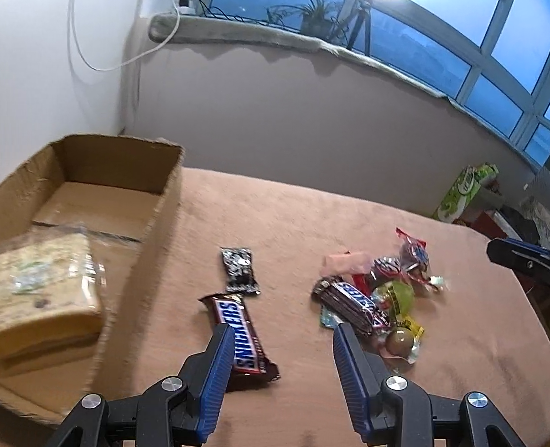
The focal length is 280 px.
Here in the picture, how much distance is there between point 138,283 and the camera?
0.165 m

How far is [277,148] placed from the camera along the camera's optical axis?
78.6 cm

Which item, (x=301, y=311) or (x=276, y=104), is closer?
(x=301, y=311)

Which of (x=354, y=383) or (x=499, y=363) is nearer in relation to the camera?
(x=354, y=383)

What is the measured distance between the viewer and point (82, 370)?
0.137m

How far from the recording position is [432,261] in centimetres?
34.2

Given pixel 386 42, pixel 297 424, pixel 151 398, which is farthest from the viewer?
pixel 386 42

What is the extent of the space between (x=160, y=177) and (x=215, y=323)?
172 mm

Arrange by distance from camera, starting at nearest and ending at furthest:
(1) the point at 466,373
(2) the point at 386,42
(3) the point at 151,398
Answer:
1. (3) the point at 151,398
2. (1) the point at 466,373
3. (2) the point at 386,42

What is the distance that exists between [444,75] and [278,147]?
1.337m

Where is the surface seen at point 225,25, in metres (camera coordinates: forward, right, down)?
(0.551, -0.121, -0.486)

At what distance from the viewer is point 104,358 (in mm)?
107

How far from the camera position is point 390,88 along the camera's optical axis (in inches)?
26.50

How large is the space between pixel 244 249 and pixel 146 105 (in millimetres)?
623

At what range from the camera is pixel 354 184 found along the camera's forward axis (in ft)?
2.894

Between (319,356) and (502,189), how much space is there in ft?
3.954

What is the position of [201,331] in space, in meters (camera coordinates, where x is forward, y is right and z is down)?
(0.193, -0.055, 0.079)

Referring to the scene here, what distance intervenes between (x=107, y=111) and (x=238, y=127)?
353mm

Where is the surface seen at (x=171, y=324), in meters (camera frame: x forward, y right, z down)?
(0.190, -0.078, 0.073)

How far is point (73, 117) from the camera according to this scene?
39.7 cm

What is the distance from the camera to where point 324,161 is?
0.821 m

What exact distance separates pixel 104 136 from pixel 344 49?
61.7 cm
